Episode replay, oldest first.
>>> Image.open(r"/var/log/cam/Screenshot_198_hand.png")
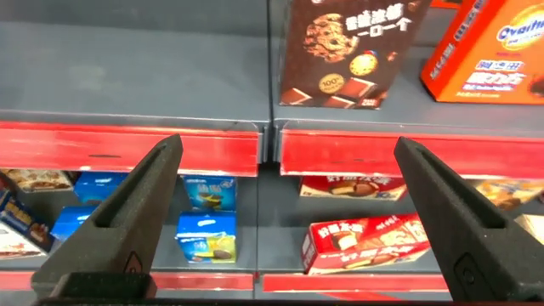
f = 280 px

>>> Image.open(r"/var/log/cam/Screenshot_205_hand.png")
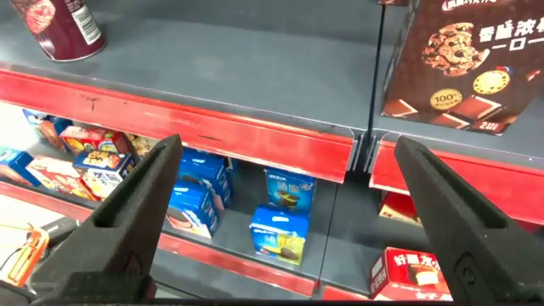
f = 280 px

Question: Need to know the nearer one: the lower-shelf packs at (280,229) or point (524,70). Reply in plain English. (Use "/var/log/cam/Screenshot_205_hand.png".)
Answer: Of the lower-shelf packs at (280,229) and point (524,70), the shallower in depth is point (524,70).

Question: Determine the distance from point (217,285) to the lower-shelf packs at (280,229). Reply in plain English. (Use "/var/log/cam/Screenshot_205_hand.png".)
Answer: The direct distance between point (217,285) and the lower-shelf packs at (280,229) works out to 31.8 cm.

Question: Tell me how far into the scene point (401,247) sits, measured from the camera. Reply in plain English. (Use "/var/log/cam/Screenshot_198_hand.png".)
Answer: The estimated depth of point (401,247) from the camera is 51.5 cm.

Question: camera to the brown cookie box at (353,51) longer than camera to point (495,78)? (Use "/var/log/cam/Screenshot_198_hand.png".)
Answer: no

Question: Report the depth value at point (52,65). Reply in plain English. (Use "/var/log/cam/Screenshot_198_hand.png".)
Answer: The photo places point (52,65) at a depth of 26.0 cm.

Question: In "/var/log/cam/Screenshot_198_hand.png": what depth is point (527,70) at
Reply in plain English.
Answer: Point (527,70) lies at roughly 22.7 cm from the camera.

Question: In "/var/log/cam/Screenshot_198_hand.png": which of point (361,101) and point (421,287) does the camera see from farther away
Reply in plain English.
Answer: Of point (361,101) and point (421,287), the more remote from the camera is point (421,287).

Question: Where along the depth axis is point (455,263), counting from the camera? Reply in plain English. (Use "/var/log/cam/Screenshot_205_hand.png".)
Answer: Seen from the camera, point (455,263) lies at a depth of 8.4 cm.

